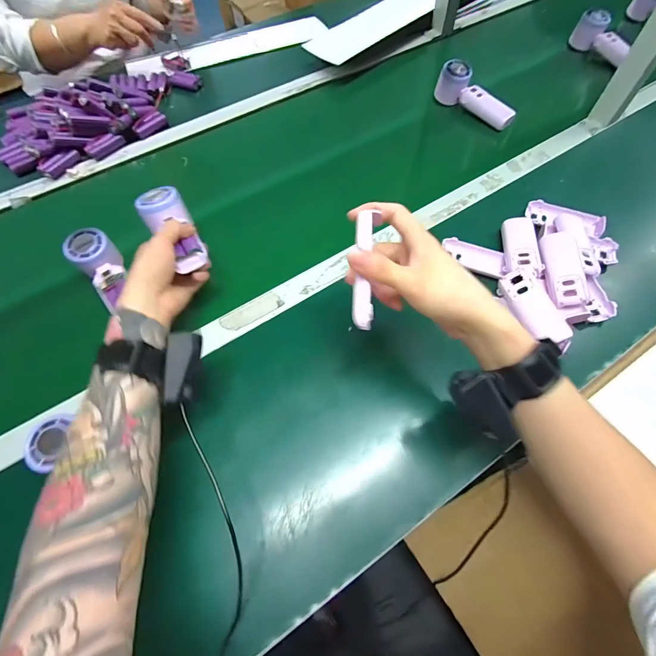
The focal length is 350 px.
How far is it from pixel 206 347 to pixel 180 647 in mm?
304

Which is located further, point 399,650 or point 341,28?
point 341,28

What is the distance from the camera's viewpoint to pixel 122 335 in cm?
34.3

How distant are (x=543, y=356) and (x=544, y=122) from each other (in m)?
0.833

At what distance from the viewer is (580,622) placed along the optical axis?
0.346 m

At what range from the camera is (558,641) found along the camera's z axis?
13.98 inches

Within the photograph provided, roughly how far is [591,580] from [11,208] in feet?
3.082

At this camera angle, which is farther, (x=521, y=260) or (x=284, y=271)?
(x=284, y=271)

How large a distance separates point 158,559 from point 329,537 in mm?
197

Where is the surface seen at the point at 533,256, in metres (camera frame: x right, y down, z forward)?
(0.278, -0.097, 0.470)

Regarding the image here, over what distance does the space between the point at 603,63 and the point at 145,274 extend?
3.151ft

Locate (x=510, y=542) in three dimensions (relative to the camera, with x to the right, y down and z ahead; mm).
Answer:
(211, 248, 401)

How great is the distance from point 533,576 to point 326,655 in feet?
0.881

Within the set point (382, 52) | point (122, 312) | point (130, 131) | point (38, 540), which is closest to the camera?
point (38, 540)

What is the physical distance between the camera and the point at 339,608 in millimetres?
455

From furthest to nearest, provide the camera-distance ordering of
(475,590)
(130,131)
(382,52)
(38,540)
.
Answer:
1. (382,52)
2. (130,131)
3. (475,590)
4. (38,540)

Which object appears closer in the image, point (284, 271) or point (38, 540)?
point (38, 540)

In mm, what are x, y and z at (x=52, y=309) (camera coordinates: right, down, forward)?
(-485, -32, 609)

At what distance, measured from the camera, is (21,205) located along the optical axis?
1.922 feet

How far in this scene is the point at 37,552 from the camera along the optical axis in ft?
0.756

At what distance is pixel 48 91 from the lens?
64.0cm

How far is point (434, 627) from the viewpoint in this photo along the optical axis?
1.420 ft

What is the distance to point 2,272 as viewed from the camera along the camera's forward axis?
22.05 inches
